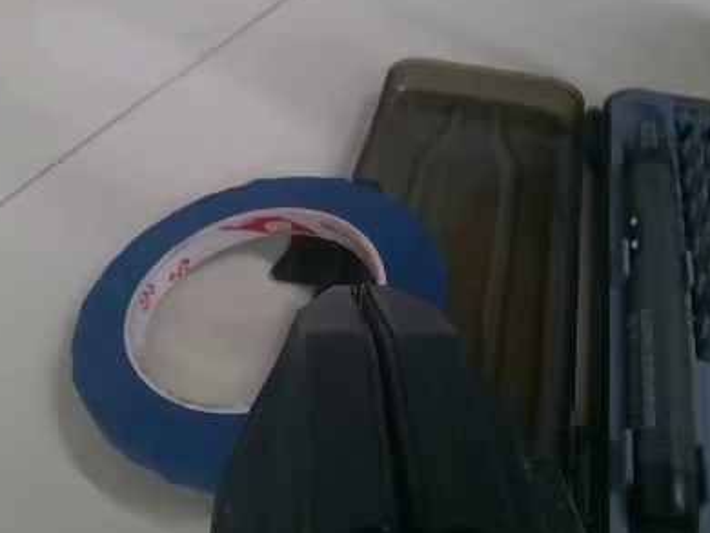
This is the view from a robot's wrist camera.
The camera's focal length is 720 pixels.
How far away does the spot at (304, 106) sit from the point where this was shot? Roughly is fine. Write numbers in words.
twenty-nine centimetres
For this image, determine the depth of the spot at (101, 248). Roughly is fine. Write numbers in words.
twenty-four centimetres
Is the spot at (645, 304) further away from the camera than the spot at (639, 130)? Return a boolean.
false
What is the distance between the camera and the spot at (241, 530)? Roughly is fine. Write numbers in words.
six centimetres
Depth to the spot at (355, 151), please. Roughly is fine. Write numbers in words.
twenty-eight centimetres
